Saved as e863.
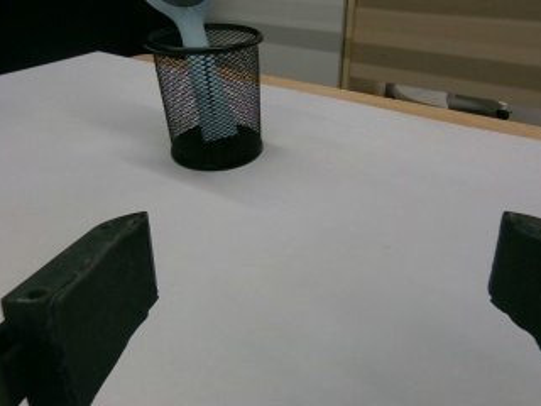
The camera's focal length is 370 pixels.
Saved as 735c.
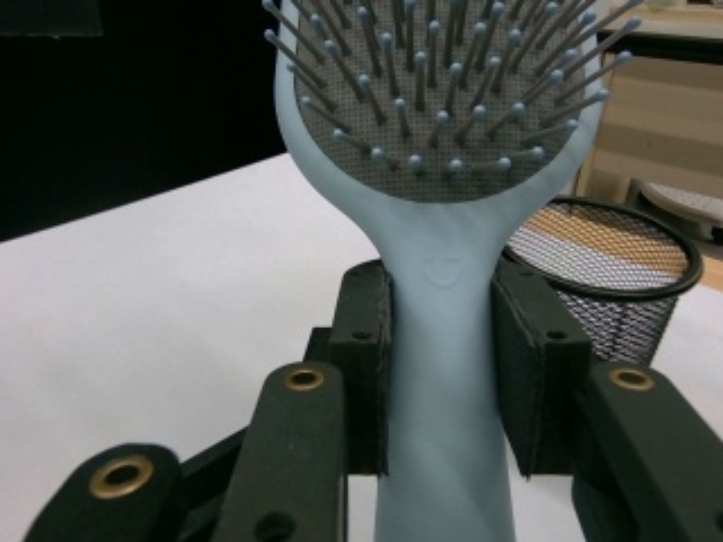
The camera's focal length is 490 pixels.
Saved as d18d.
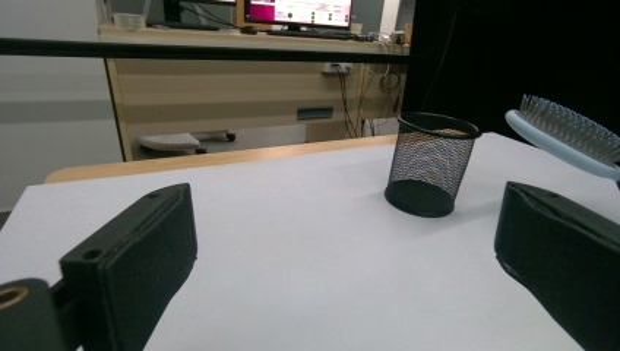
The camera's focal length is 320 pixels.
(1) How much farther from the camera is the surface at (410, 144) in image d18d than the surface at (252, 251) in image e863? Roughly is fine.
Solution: 106 mm
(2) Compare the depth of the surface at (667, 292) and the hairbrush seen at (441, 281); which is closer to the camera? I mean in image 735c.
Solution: the hairbrush seen at (441, 281)
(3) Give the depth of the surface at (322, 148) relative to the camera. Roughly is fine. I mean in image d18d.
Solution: approximately 589 mm
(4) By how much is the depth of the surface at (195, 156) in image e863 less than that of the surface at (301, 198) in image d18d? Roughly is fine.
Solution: 66 mm
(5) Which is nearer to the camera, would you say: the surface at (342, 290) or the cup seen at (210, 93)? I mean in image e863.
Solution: the surface at (342, 290)
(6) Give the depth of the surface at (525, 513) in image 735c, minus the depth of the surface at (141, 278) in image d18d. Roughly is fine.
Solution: 143 mm
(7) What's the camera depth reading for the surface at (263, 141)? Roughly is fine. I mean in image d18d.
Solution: approximately 2314 mm
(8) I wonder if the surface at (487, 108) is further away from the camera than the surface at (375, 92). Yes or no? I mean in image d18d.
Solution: no
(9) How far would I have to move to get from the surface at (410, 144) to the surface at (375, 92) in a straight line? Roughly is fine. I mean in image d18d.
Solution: approximately 1532 mm
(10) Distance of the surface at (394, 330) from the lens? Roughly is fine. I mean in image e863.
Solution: approximately 181 mm
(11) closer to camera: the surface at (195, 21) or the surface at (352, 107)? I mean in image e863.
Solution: the surface at (195, 21)
